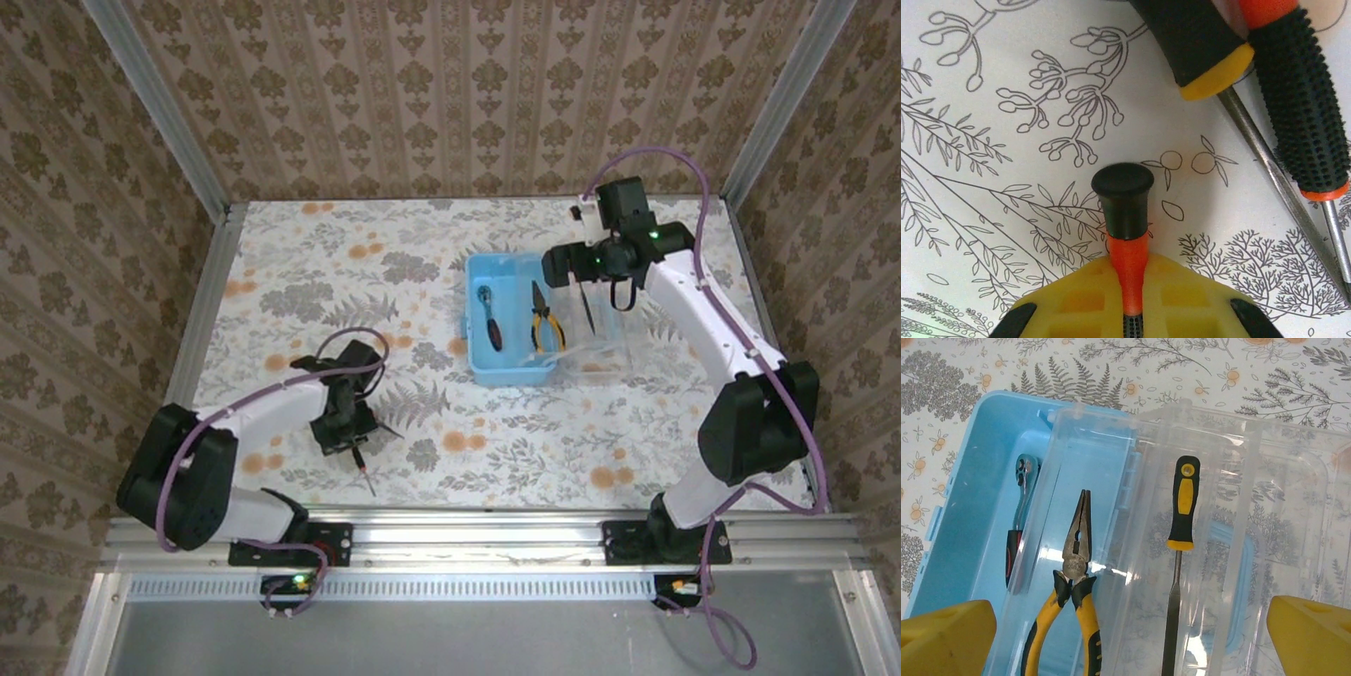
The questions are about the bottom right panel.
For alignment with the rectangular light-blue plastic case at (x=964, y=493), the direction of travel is left.
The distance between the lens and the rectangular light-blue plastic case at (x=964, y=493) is 0.26 metres.
